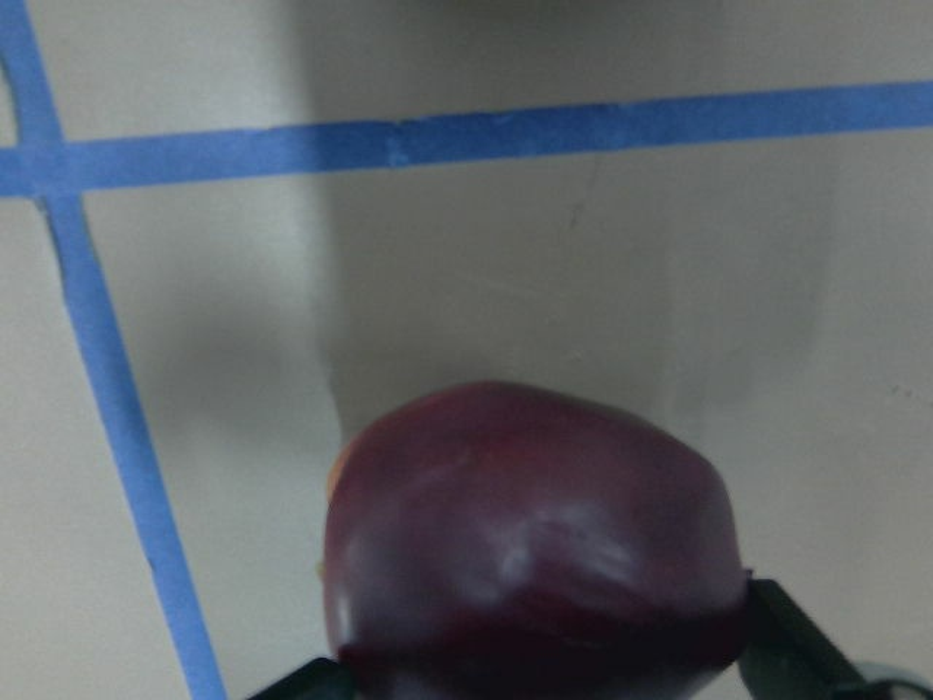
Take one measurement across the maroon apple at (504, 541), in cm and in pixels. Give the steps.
Actual size ≈ 9.2 cm
Endpoints: (325, 541), (735, 541)
Apparent size = 735 - 325 = 410 px
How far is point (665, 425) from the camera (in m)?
0.177
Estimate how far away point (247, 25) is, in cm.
13.2
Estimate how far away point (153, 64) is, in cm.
13.3
